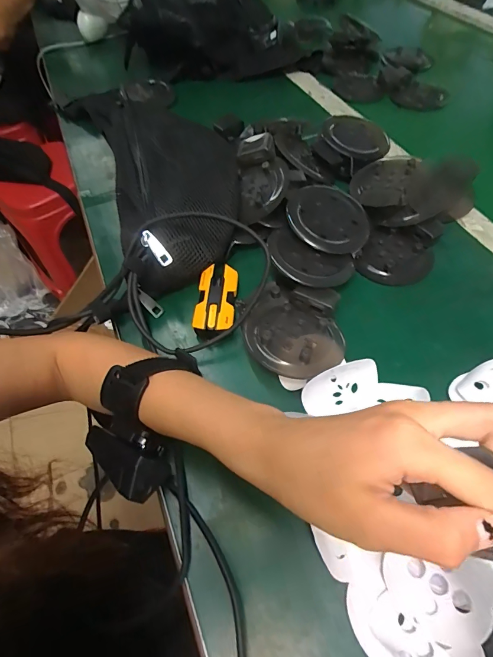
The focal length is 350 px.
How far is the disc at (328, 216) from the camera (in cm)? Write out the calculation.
Edge pixels: (287, 220), (368, 220)
Actual size ≈ 8.4 cm
Apparent size = 368 - 287 = 81 px
Depth = focal length * actual size / apparent size = 350 * 8.4 / 81 = 36.3 cm
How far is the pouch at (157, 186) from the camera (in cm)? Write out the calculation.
Edge pixels: (107, 91), (194, 282)
Actual size ≈ 23.7 cm
Apparent size = sqrt((194 - 107)^2 + (282 - 91)^2) = 210 px
Depth = focal length * actual size / apparent size = 350 * 23.7 / 210 = 39.5 cm
